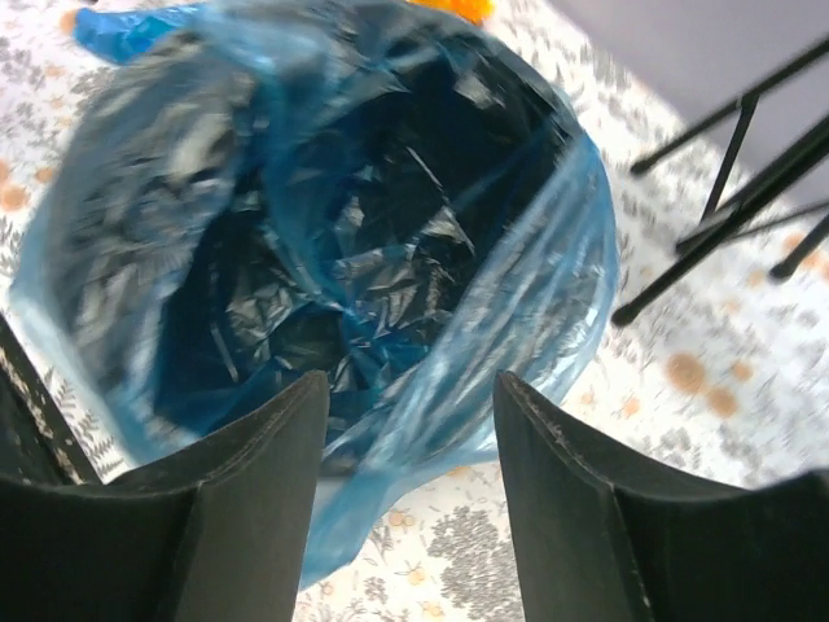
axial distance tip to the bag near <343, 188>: 18.1 centimetres
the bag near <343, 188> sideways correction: 4.3 centimetres to the left
